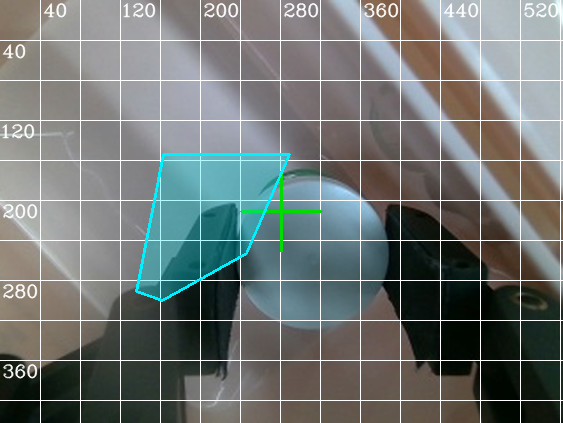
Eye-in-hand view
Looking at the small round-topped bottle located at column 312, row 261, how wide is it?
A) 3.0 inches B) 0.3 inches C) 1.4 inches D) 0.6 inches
C

